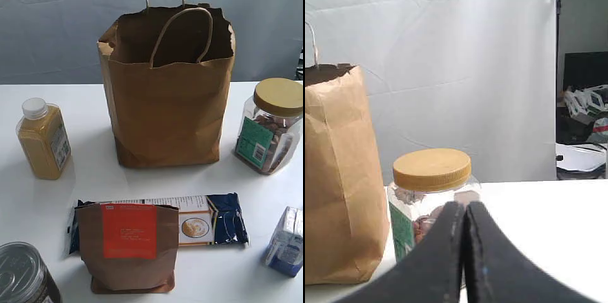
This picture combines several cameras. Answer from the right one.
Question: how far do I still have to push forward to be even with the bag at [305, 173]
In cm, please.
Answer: 24.4

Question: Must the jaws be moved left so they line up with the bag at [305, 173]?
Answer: Yes.

